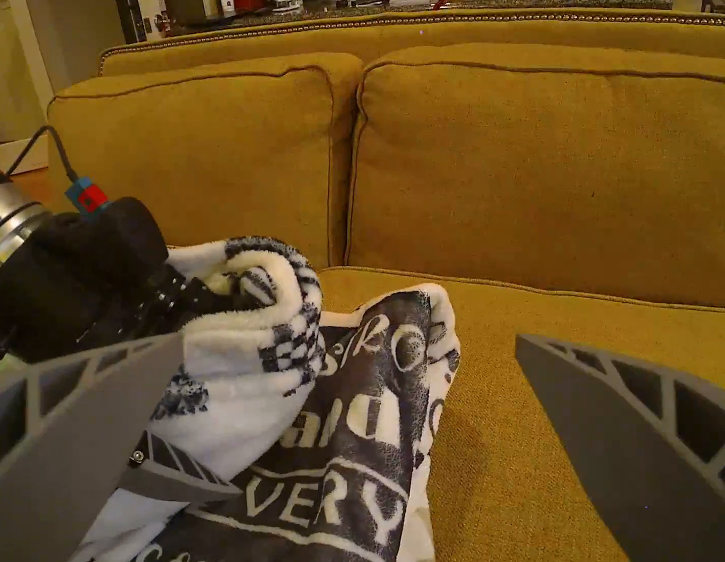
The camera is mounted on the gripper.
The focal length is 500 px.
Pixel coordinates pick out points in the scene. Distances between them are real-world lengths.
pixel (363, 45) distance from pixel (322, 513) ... 744 mm.
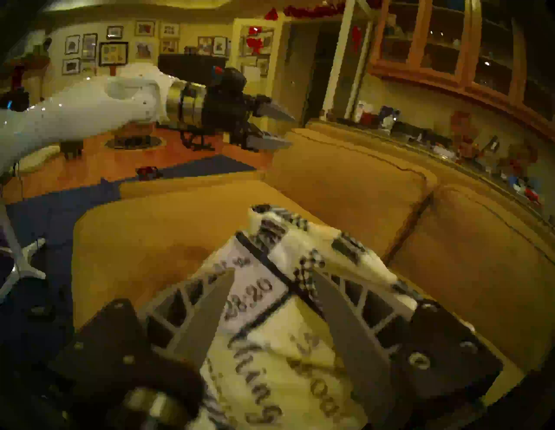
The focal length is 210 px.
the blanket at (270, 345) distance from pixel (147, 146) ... 3580 mm.
